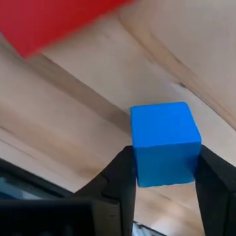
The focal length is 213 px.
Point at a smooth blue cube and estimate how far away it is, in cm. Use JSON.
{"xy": [164, 142], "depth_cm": 8.9}
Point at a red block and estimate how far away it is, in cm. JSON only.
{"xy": [53, 19], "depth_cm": 8.4}
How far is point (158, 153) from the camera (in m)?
0.092
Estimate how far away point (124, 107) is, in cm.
12.4
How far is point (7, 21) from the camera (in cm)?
8.3
